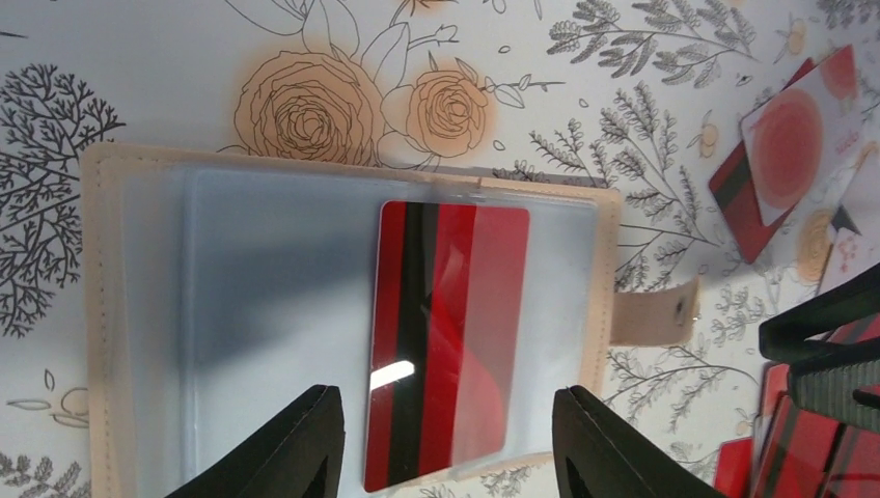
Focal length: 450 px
Operator: Tell me which of the card holder at (230,243) and the red card at (450,269) is more distant from the lens. Answer in a sentence.
Robot: Comparing the card holder at (230,243) with the red card at (450,269), the object at greater depth is the red card.
Operator: real length of the red card at (450,269), in centimetres? Answer in a sentence.
Robot: The estimated length of the red card at (450,269) is 8.7 cm.
